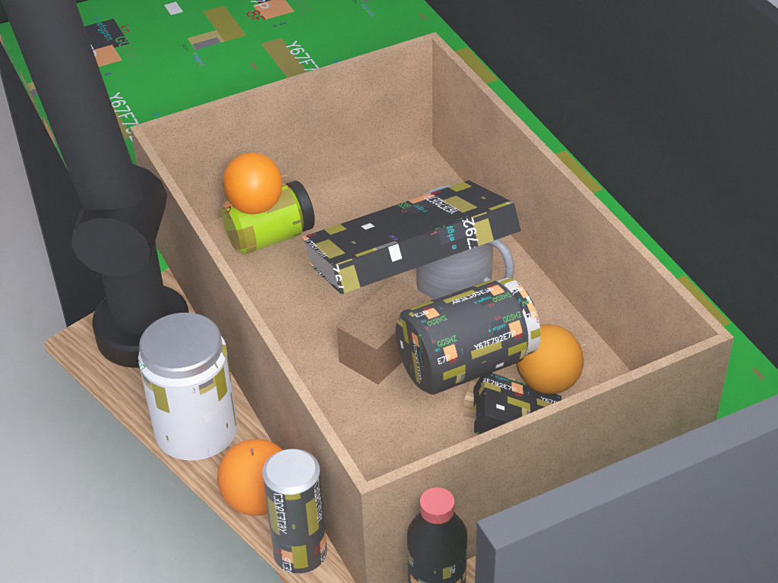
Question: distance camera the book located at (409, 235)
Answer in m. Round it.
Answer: 1.4m from the camera.

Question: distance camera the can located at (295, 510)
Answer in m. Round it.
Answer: 1.3m from the camera.

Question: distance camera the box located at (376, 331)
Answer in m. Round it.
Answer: 1.5m from the camera.

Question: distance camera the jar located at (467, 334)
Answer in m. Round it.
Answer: 1.3m from the camera.

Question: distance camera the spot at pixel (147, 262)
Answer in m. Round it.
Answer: 1.5m from the camera.

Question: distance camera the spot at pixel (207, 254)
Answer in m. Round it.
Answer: 1.5m from the camera.

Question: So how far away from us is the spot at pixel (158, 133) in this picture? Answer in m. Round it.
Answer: Its depth is about 1.6m.

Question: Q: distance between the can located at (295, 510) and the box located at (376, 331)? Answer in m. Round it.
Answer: The distance is about 0.3m.

